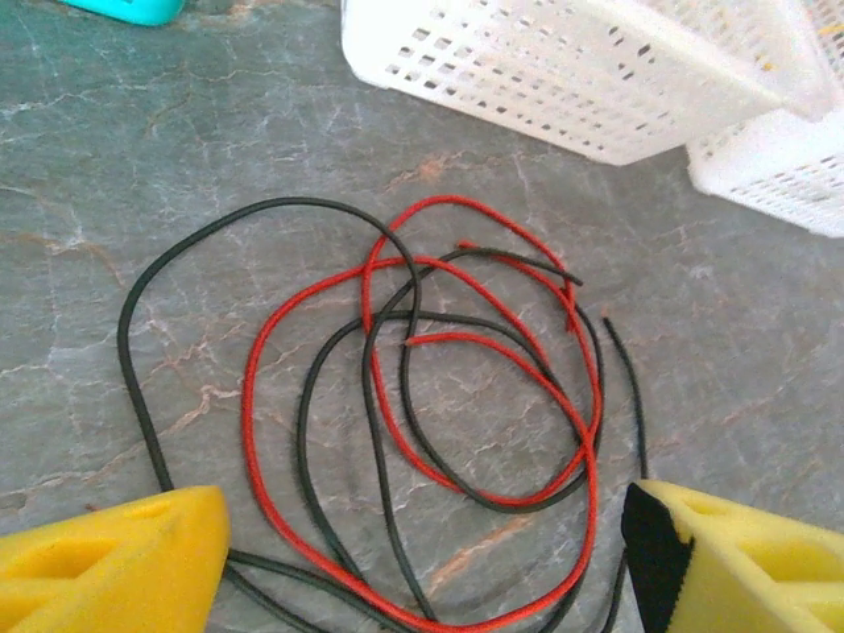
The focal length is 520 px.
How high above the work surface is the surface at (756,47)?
0.088 meters
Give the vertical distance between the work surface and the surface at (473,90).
0.028 meters
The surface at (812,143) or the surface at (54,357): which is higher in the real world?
the surface at (812,143)
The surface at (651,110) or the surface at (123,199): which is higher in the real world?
the surface at (651,110)
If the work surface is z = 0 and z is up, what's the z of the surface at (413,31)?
0.049 meters
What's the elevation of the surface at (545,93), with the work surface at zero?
0.045 meters
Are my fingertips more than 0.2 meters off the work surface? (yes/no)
no
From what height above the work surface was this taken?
0.181 meters
